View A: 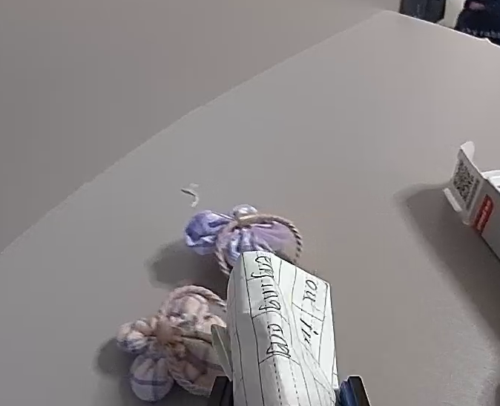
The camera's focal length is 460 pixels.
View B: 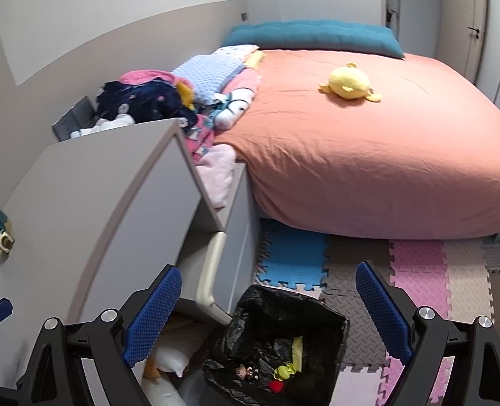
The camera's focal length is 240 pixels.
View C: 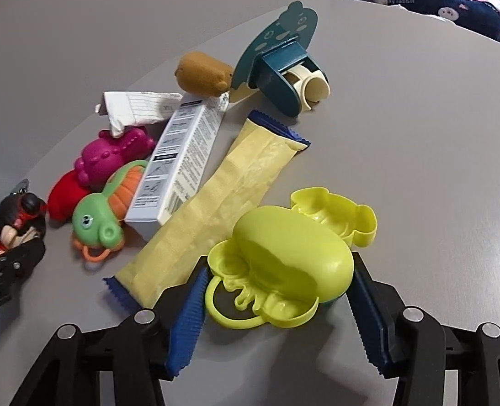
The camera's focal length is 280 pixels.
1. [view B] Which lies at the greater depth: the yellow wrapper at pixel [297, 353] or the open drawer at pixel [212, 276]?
The more distant is the yellow wrapper.
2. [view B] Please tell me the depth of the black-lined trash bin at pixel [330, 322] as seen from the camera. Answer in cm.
Approximately 60.1 cm.
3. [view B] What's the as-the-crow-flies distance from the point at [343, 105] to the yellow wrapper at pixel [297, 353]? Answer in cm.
The distance is about 95.7 cm.
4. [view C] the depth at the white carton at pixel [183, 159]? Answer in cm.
16.9 cm.
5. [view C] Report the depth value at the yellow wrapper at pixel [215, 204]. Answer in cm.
Depth: 14.4 cm.
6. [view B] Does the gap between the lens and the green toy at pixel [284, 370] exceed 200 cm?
No.
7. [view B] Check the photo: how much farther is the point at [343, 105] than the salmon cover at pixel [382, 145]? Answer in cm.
My estimate is 16.8 cm.
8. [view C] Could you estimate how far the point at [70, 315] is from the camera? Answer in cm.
Close to 15.4 cm.
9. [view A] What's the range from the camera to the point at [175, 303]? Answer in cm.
Around 15.1 cm.
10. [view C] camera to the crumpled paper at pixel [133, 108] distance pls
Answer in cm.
It's 19.7 cm away.
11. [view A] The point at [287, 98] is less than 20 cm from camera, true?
No.
